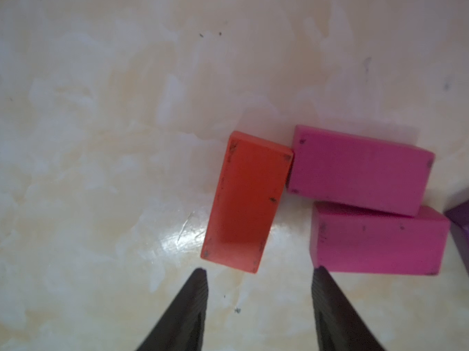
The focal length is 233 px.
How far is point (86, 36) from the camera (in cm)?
10.9
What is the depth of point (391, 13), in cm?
10.2
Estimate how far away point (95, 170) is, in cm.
12.2
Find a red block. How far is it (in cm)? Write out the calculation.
Position in the image: (246, 203)
Endpoints: (215, 193), (275, 211)
Apparent size = √((275 − 215)² + (211 − 193)²) = 63 px
True size ≈ 2.8 cm
Depth = focal length × true size / apparent size = 233 × 2.8 / 63 = 10.4 cm
